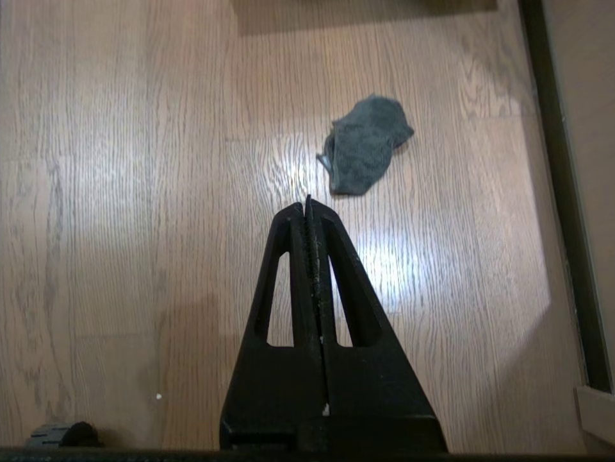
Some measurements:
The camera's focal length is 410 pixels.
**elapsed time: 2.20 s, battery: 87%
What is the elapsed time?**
The elapsed time is 2.20 s.

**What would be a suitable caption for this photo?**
A black gripper points toward a crumpled grey cloth on a wooden floor.

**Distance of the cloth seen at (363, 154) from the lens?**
61.7cm

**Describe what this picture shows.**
Seen from above, a black two-fingered gripper reaches over a wood-grain floor where a dark grey cloth lies bunched up.

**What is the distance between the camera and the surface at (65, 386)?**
59.2cm

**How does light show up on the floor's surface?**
It leaves bright, glossy reflections near the middle of the floor.

